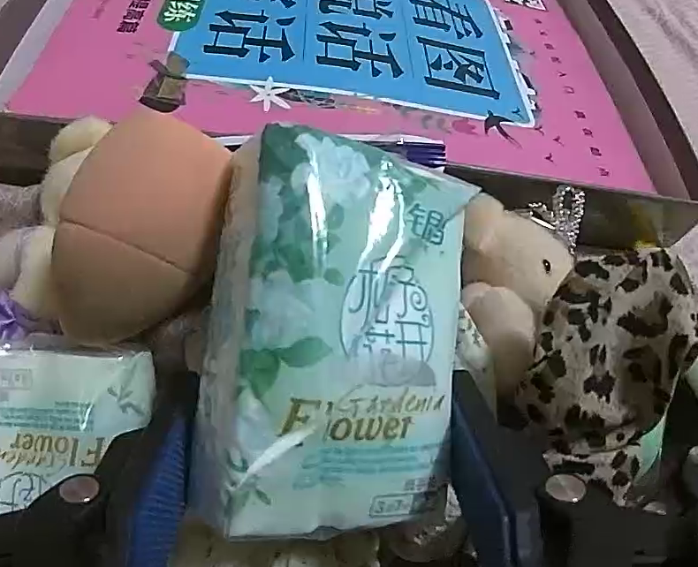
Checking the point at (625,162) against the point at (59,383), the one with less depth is the point at (59,383).
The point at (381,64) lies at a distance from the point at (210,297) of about 16.3 cm.
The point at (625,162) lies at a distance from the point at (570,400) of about 17.8 cm.
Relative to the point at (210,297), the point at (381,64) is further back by 11.8 cm.
